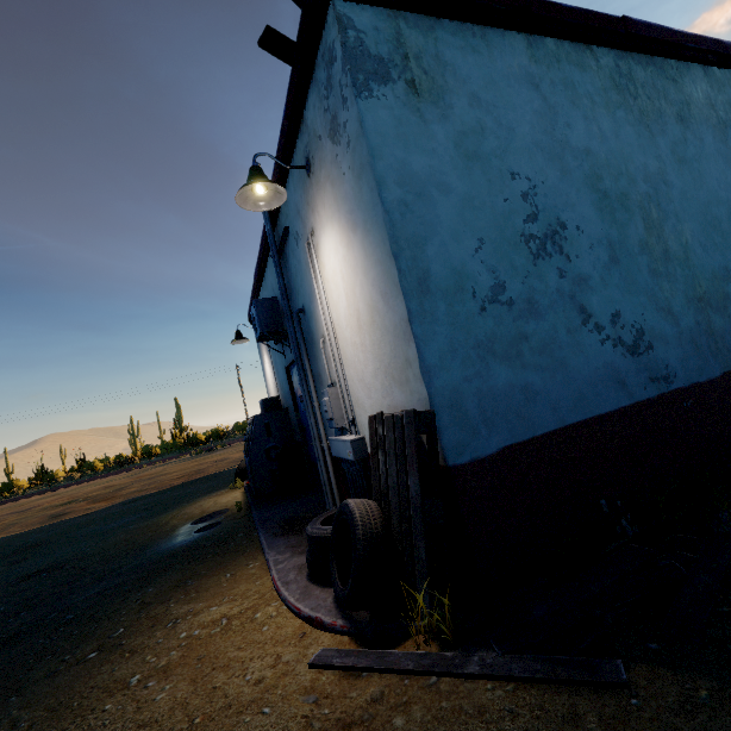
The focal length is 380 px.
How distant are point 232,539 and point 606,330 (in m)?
4.97

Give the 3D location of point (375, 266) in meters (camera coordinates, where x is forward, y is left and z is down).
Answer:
(2.68, -0.07, -0.70)

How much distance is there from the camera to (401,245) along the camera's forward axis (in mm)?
2433

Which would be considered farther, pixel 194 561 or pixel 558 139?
pixel 194 561

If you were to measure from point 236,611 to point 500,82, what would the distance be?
184 inches

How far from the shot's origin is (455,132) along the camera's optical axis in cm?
274

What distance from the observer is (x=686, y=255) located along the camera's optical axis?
11.3 ft

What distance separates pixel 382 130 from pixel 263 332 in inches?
157

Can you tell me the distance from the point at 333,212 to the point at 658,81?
11.6ft

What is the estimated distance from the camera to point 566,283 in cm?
287

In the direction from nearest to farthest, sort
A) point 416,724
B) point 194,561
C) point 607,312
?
point 416,724 < point 607,312 < point 194,561

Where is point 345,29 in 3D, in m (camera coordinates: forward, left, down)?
(2.55, 0.13, -2.26)

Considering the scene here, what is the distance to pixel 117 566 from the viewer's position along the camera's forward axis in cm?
548

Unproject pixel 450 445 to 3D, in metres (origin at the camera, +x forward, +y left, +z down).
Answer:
(2.33, -0.52, 0.49)

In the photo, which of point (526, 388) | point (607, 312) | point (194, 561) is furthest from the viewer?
point (194, 561)

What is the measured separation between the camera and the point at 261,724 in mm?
1812

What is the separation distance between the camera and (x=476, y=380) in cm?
247

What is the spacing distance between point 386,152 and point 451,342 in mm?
1321

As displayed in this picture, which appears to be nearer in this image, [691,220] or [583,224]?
[583,224]

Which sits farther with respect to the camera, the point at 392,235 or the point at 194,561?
the point at 194,561

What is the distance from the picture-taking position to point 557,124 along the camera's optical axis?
10.3 ft

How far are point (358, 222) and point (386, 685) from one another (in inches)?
110

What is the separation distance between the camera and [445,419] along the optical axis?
235cm
